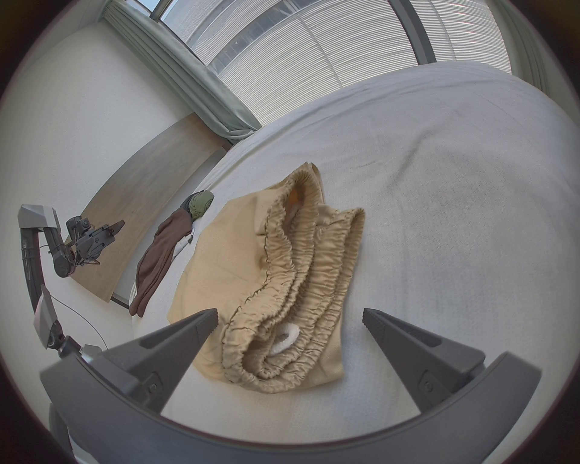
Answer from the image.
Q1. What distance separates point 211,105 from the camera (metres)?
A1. 0.921 m.

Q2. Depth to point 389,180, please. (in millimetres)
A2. 139 mm.

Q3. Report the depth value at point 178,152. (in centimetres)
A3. 89.9 cm.

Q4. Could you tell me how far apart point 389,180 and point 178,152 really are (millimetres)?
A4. 1288 mm.

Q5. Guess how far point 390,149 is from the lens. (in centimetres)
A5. 16.3 cm.

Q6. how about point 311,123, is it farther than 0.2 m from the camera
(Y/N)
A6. Y.

